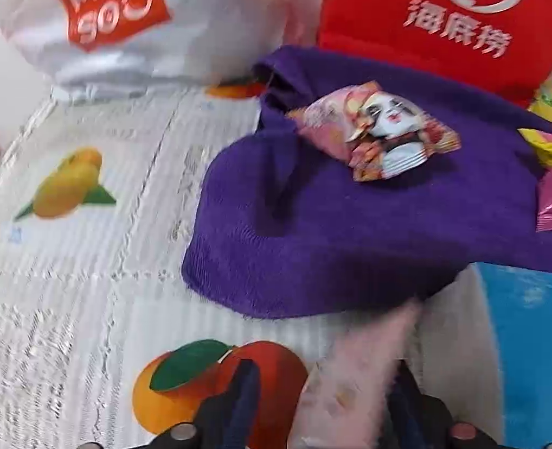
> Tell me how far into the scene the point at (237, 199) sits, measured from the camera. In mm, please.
150 millimeters
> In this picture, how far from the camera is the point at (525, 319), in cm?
9.6 centimeters
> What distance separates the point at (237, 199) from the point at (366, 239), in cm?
7.6 centimeters
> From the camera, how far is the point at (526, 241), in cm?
19.2 centimeters
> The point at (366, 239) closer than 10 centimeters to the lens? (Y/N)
N
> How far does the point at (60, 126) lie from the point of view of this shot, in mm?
251 millimeters
